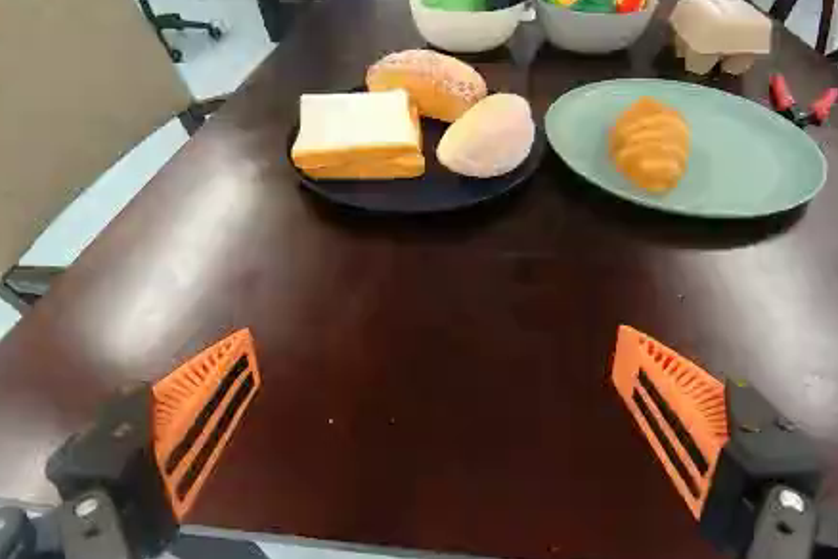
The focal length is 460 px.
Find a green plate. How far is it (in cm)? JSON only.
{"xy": [779, 175], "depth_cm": 41.9}
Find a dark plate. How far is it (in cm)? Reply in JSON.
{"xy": [414, 194], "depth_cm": 39.7}
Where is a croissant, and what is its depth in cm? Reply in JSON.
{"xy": [647, 148], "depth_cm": 40.4}
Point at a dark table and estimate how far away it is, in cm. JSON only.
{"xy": [437, 280], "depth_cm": 33.5}
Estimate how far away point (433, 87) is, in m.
0.471
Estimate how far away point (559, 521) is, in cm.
22.2
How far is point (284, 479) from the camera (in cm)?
23.5
